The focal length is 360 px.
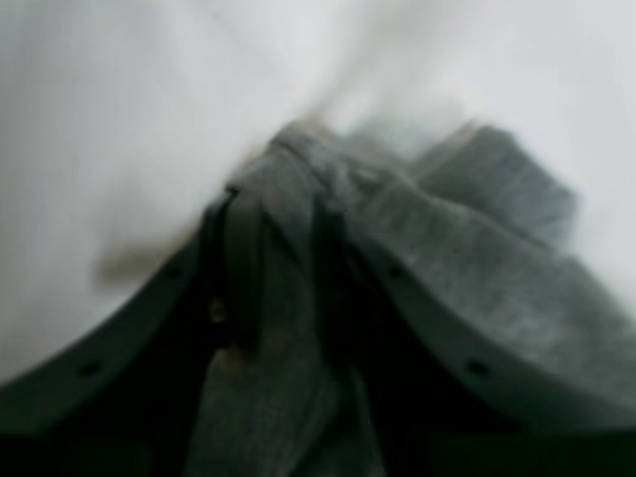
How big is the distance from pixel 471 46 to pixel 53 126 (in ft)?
0.50

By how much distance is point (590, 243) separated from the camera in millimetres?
147

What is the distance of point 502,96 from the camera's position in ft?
0.46

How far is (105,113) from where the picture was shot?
12.2 cm

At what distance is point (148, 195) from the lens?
12.7 centimetres

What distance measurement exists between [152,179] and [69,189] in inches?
1.19

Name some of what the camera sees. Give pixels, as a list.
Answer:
- t-shirt [489,265]

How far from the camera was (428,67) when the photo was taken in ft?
0.44

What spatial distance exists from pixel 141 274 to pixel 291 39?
10.1 cm

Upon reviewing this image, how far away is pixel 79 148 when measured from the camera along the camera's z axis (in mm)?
122

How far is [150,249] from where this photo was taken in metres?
0.13

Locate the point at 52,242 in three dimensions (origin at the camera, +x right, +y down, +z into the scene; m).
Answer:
(-0.098, 0.001, 0.125)

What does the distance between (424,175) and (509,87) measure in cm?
4.6

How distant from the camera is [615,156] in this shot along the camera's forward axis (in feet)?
0.48

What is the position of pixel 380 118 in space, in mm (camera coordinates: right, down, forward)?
(22, -43, 134)
